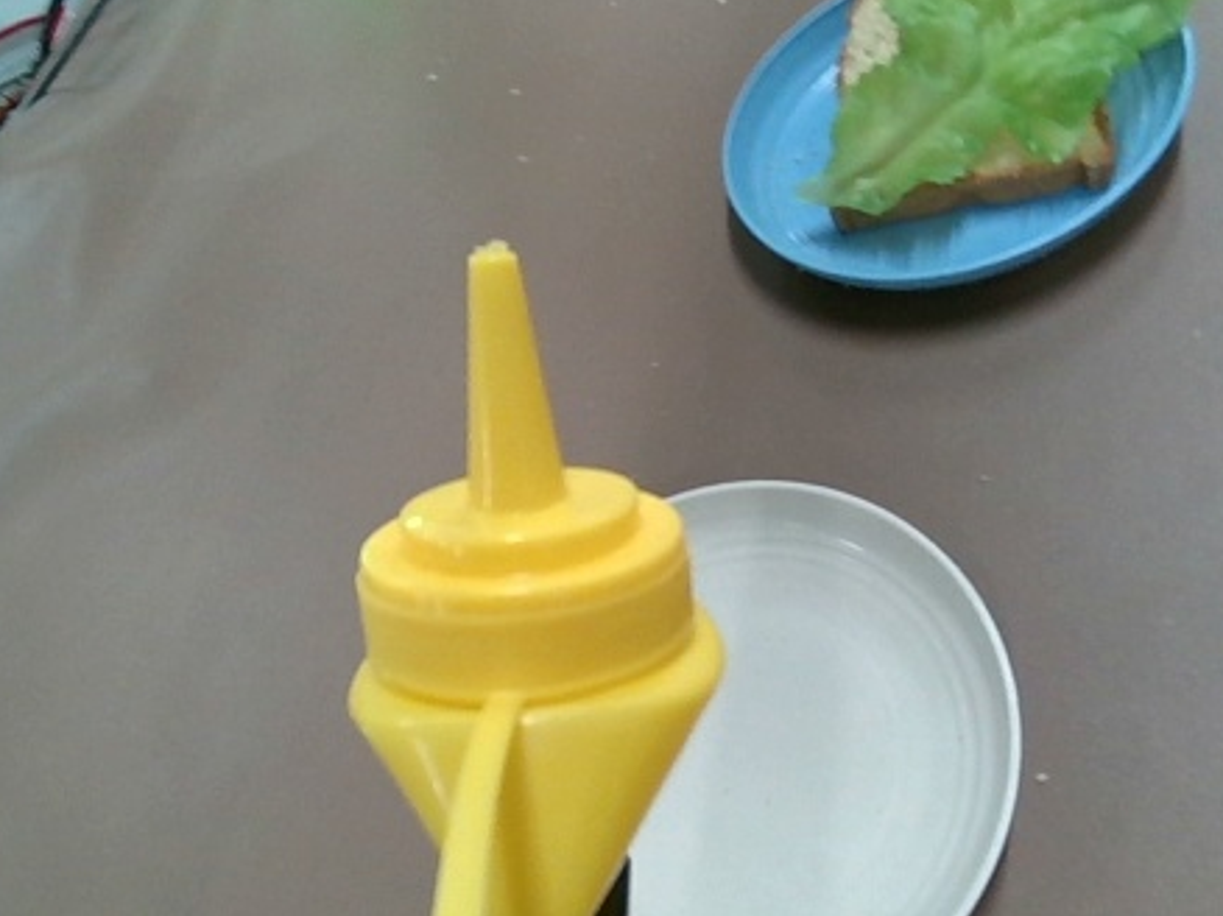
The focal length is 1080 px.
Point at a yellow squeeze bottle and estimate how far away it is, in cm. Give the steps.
Location: (523, 590)
Endpoints: (360, 665), (672, 763)
Span in the image = √((672 − 360)² + (763 − 665)²) = 327 px
Real span ≈ 3.8 cm
Distance from the camera = focal length × real span ÷ span in the image = 1080 × 3.8 ÷ 327 = 12.6 cm
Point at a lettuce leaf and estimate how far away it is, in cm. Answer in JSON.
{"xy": [1020, 23], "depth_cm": 44.5}
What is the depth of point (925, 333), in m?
0.45
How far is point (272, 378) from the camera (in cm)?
59.5
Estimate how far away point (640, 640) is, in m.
0.12
